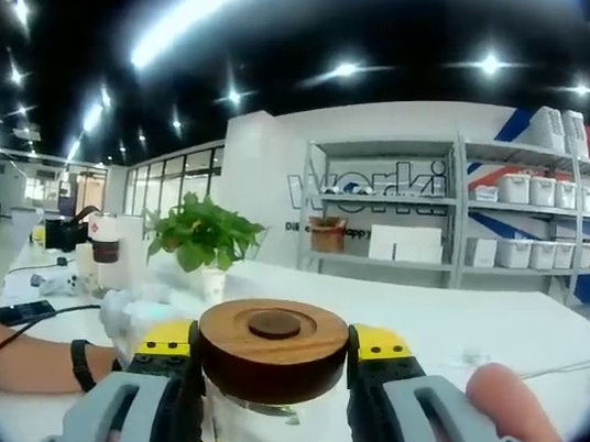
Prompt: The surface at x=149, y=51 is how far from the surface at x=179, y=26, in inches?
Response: 18.8 in

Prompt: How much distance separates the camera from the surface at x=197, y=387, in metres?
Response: 0.066 m

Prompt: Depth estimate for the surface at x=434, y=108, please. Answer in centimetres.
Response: 230.4 cm

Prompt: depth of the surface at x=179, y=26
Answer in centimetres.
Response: 130.6 cm

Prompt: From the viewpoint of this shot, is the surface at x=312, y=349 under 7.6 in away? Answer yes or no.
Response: yes

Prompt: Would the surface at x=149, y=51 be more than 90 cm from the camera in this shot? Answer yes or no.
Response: yes

